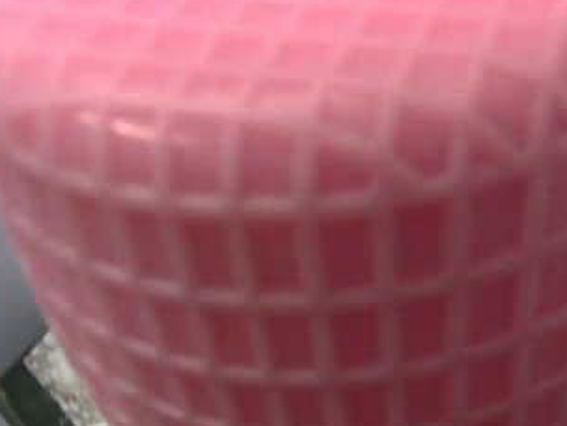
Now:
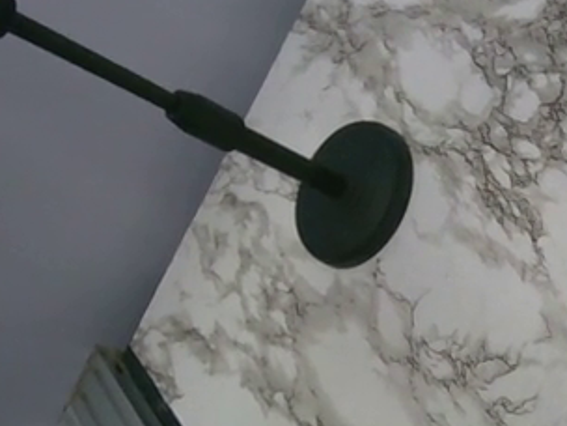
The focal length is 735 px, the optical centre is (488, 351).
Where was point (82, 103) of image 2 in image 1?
hidden
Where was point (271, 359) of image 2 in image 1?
hidden
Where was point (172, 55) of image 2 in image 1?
hidden
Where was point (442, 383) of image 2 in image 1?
hidden
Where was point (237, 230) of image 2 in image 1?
hidden
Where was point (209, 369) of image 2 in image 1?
hidden
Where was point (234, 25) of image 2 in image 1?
hidden
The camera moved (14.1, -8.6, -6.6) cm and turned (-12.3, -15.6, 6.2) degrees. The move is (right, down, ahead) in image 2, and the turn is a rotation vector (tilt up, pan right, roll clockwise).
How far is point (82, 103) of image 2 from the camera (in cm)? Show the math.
Match in image 1: hidden, so can't triangulate
Depth ≈ 61.3 cm
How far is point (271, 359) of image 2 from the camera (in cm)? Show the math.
Match in image 1: hidden, so can't triangulate
Depth ≈ 56.7 cm
